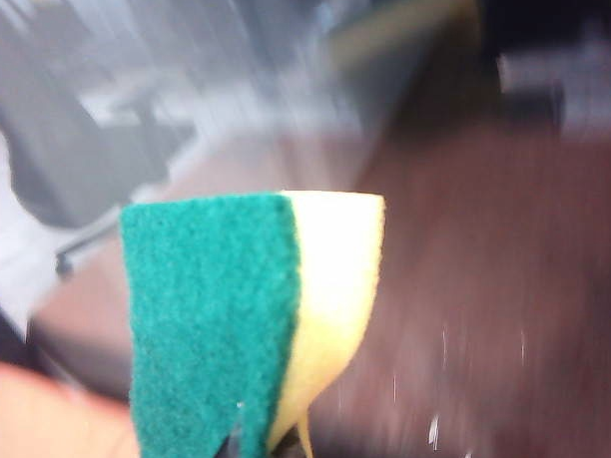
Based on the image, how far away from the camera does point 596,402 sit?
0.34 m

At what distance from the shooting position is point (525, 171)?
564mm

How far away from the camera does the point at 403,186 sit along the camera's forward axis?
23.56 inches

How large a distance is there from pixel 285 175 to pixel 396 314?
1.042ft

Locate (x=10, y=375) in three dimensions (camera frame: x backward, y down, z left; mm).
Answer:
(-479, 153, 308)

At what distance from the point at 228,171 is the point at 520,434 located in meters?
0.55

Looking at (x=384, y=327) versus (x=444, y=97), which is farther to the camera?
(x=444, y=97)

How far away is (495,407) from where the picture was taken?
35.1 centimetres

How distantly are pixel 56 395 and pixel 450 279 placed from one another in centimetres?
40.4

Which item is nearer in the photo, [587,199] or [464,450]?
[464,450]

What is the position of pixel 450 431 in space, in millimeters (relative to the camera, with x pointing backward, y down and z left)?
(-345, 154, -110)

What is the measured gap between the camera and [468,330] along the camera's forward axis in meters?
0.41

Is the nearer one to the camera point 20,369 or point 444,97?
point 20,369

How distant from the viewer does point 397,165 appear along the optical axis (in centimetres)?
64.3

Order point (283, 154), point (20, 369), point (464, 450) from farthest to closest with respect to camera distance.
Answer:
point (283, 154) > point (20, 369) > point (464, 450)

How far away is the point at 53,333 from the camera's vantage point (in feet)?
1.70

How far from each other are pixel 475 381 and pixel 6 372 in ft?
1.54

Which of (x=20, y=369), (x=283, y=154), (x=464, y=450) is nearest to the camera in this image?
(x=464, y=450)

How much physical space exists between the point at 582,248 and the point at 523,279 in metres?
0.07

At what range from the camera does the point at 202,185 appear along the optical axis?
2.336 ft

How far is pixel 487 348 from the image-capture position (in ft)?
1.28

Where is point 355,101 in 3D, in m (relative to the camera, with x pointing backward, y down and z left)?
(-0.811, -0.228, -0.090)

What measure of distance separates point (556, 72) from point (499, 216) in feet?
1.06
